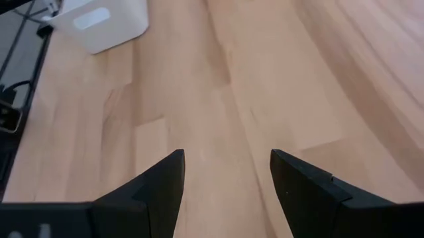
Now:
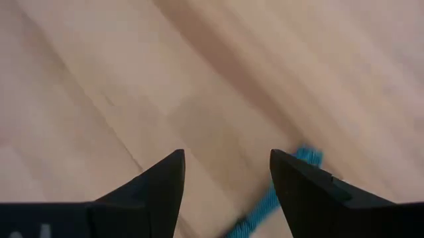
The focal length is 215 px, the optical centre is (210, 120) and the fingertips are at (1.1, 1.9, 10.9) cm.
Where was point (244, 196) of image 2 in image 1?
out of view
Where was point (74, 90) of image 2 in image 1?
[228, 99]
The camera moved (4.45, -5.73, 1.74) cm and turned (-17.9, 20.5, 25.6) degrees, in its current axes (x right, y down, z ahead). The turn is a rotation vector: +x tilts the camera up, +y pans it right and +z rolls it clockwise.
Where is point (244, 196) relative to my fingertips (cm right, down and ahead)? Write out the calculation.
In image 1: out of view, so can't triangulate
Depth ≈ 19.5 cm
Right of the camera = (x − centre x) × depth ÷ focal length = (244 − 210) × 19.5 ÷ 215 = 3.1 cm
Down from the camera = (y − centre y) × depth ÷ focal length = (196 − 120) × 19.5 ÷ 215 = 6.9 cm
From the fingertips = (right, down, depth) − fingertips = (3.1, 6.9, 19.5) − (1.1, 1.9, 10.9) = (2.0, 5.0, 8.6) cm
Between the fingers? no
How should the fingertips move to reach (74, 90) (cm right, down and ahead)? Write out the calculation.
In image 1: (228, 99)
Lens distortion: small
Without the rotation = (228, 99) rotated by (17.9, -20.5, -25.6) degrees = (121, 38)
Shift in y = 38 − 90 = -52 px
Pixels from centre = 38 − 120 = -82 px
Depth = (focal length × move down − pixels from centre × move ahead) ÷ shift = (215 × (-5.73) − (-82) × 1.74) ÷ (-52) = (-1231.95 − (-142.68)) ÷ (-52) = -1089.27 ÷ (-52) = 20.9 cm
Right of the camera ≈ -13.4 cm
Down from the camera ≈ -3.0 cm
From the fingertips = (right, down, depth) − fingertips = (-13.4, -3.0, 20.9) − (1.1, 1.9, 10.9) = (-14.5, -4.9, 10.0) cm
Between the fingers? no
